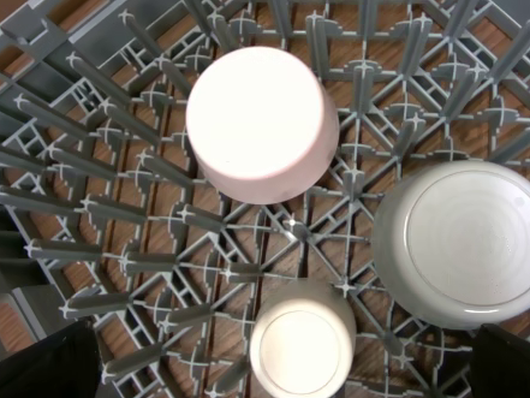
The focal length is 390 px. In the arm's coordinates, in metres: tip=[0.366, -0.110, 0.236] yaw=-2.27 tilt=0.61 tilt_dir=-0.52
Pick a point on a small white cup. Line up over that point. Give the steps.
Small white cup: pixel (302, 345)
Where the gripper would land: (312, 301)
Offset right in the image ≈ -0.005 m
Offset up in the image ≈ -0.024 m
Image right, in the arm's axes = (cos(yaw), sin(yaw)) = (cos(-2.27), sin(-2.27)) = (-0.644, -0.765)
Image up, in the arm's axes = (-sin(yaw), cos(yaw)) = (0.765, -0.644)
Move = offset right × image right + offset up × image up = -0.005 × (-0.644, -0.765) + (-0.024) × (0.765, -0.644) = (-0.015, 0.019) m
Target = tip + move = (0.366, -0.110) + (-0.015, 0.019) = (0.351, -0.091) m
Distance to move = √((-0.015)² + 0.019²) = 0.024 m
Lined up to begin with (within 0.02 m)? 0.024 ≥ 0.02, so no
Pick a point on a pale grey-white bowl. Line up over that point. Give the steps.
Pale grey-white bowl: pixel (468, 245)
Where the gripper would land: (312, 301)
Offset right in the image ≈ 0.092 m
Offset up in the image ≈ 0.033 m
Image right, in the arm's axes = (cos(yaw), sin(yaw)) = (cos(-2.27), sin(-2.27)) = (-0.644, -0.765)
Image up, in the arm's axes = (-sin(yaw), cos(yaw)) = (0.765, -0.644)
Move = offset right × image right + offset up × image up = 0.092 × (-0.644, -0.765) + 0.033 × (0.765, -0.644) = (-0.034, -0.092) m
Target = tip + move = (0.366, -0.110) + (-0.034, -0.092) = (0.332, -0.202) m
Distance to move = √((-0.034)² + (-0.092)²) = 0.098 m
Lined up to begin with (within 0.02 m)? 0.098 ≥ 0.02, so no
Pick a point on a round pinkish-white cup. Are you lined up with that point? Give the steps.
Round pinkish-white cup: pixel (261, 123)
Where the gripper would land: (312, 301)
Offset right in the image ≈ -0.036 m
Offset up in the image ≈ 0.116 m
Image right, in the arm's axes = (cos(yaw), sin(yaw)) = (cos(-2.27), sin(-2.27)) = (-0.644, -0.765)
Image up, in the arm's axes = (-sin(yaw), cos(yaw)) = (0.765, -0.644)
Move = offset right × image right + offset up × image up = -0.036 × (-0.644, -0.765) + 0.116 × (0.765, -0.644) = (0.112, -0.047) m
Target = tip + move = (0.366, -0.110) + (0.112, -0.047) = (0.478, -0.157) m
Distance to move = √(0.112² + (-0.047)²) = 0.121 m
Lined up (within 0.02 m)? 0.121 ≥ 0.02, so no
